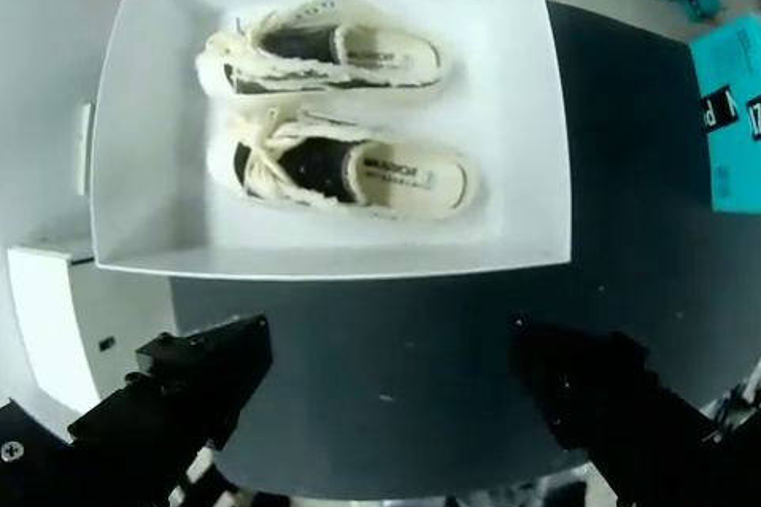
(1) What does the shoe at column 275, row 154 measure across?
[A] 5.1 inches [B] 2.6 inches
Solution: B
